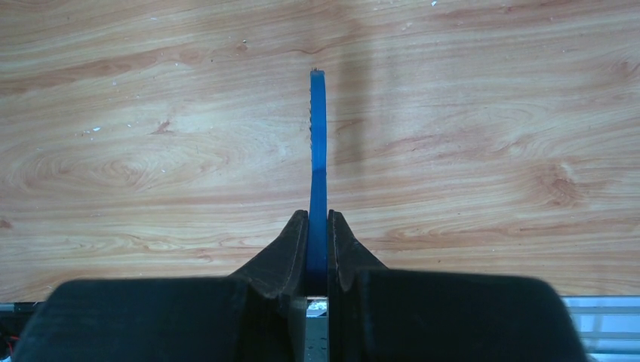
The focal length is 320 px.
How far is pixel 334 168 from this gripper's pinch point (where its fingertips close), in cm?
15.2

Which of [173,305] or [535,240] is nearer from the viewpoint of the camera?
[173,305]

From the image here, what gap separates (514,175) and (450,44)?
0.123 metres

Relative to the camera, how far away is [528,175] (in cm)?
27.1

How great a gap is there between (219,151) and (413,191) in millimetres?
186

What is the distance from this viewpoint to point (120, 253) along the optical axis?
37.5 centimetres

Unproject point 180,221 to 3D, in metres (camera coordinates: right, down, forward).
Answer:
(-0.146, 0.045, 0.346)

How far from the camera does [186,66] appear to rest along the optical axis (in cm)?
28.7

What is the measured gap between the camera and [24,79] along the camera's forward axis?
1.043ft

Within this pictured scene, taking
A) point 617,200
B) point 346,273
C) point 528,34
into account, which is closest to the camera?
point 346,273

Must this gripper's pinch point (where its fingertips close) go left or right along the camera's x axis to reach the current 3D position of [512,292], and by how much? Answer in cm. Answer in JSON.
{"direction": "right", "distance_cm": 2.6}

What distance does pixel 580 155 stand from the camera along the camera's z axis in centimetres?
25.9

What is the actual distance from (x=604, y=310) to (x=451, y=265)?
0.476 ft

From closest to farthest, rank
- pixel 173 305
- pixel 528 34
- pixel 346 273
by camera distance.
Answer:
1. pixel 173 305
2. pixel 346 273
3. pixel 528 34

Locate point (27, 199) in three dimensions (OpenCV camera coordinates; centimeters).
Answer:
(-33.4, 2.3, 37.0)

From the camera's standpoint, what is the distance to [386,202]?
300 millimetres

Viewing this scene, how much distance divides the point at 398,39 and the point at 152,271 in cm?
35.8

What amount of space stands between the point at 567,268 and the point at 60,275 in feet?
1.853

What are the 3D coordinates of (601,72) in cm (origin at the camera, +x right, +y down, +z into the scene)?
(21.1, -7.9, 23.8)

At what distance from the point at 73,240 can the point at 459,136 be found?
1.433ft

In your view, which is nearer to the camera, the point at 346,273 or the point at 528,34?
the point at 346,273

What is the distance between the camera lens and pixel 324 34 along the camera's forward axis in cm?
26.0

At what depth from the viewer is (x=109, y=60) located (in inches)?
11.69

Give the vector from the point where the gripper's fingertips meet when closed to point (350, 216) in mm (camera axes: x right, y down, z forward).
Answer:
(38, 18, 162)

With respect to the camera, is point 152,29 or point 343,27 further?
point 152,29

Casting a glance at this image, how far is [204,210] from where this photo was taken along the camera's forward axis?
336 millimetres

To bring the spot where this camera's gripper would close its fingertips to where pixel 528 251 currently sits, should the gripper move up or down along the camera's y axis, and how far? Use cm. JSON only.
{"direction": "down", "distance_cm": 4.8}
